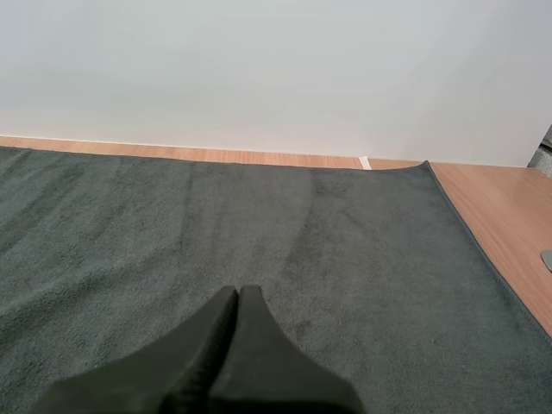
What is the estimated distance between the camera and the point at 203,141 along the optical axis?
18.51 inches

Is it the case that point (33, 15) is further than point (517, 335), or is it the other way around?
point (33, 15)

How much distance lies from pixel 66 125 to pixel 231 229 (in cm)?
30.3

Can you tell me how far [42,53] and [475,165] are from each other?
597 millimetres

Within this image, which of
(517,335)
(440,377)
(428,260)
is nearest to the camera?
(440,377)

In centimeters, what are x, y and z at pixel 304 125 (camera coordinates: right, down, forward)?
(3.4, -11.6, 45.8)

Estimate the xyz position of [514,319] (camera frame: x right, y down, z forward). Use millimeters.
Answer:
(192, 90, 272)

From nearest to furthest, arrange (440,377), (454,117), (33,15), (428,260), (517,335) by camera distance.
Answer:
1. (440,377)
2. (517,335)
3. (428,260)
4. (33,15)
5. (454,117)

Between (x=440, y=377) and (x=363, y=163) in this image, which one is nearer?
(x=440, y=377)

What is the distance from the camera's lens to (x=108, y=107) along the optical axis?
438mm

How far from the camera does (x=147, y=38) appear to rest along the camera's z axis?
0.39m

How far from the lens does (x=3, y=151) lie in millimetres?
417

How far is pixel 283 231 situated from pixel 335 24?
246 millimetres

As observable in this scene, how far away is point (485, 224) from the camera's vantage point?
1.237ft

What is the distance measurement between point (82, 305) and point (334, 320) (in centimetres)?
19.1

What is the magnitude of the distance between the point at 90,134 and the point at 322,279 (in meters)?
0.38

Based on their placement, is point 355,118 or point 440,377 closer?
point 440,377

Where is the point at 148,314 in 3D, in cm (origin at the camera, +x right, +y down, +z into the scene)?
(-9.8, 7.8, 24.7)

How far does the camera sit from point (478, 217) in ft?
1.27

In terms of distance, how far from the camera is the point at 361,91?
1.412 feet

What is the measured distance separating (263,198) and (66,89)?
11.53 inches

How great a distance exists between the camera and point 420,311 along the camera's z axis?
10.65 inches

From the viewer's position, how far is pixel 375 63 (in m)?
0.41
